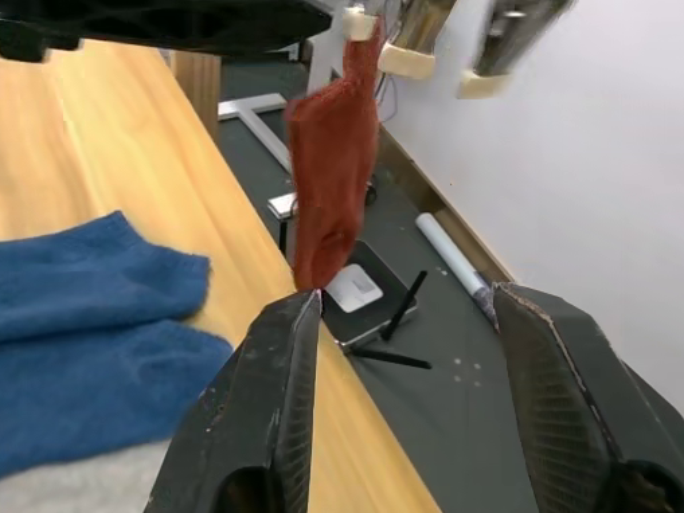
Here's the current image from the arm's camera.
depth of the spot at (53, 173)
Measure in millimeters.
403 millimeters
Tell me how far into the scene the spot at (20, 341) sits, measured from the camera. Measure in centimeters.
28.7 centimeters
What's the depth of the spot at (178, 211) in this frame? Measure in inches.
15.6 inches
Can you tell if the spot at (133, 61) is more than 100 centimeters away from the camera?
no
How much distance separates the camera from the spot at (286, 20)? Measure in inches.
5.8 inches
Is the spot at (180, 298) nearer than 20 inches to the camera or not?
yes
